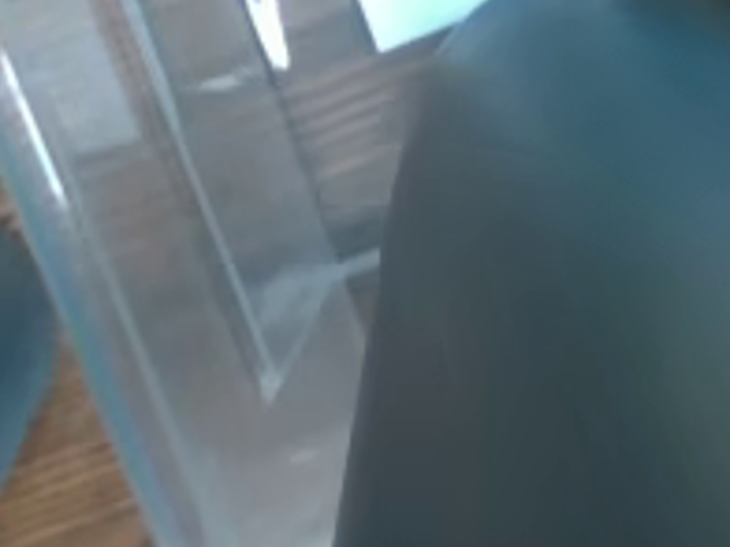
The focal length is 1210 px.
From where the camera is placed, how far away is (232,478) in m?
0.164

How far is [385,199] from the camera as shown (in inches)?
10.58

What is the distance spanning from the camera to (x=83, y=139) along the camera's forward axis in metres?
0.147

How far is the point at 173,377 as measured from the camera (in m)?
0.150

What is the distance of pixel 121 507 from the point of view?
290mm

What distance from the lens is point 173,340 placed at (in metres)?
0.153
